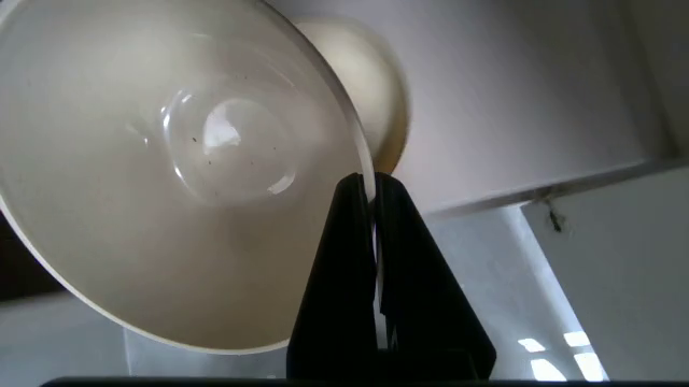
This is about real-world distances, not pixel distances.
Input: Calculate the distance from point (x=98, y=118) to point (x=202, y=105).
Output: 4.8 cm
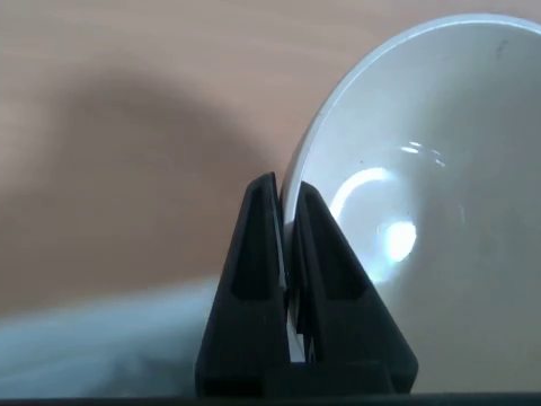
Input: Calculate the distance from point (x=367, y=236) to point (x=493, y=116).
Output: 7.3 cm
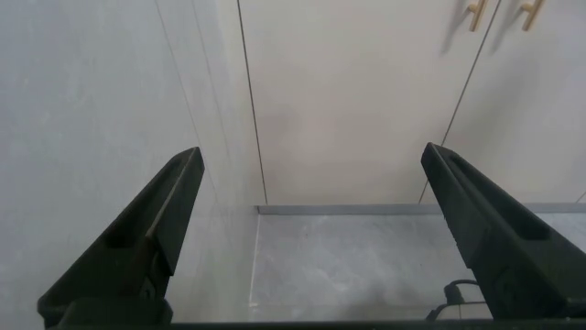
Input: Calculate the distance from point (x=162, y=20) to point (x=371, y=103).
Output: 41.4 cm
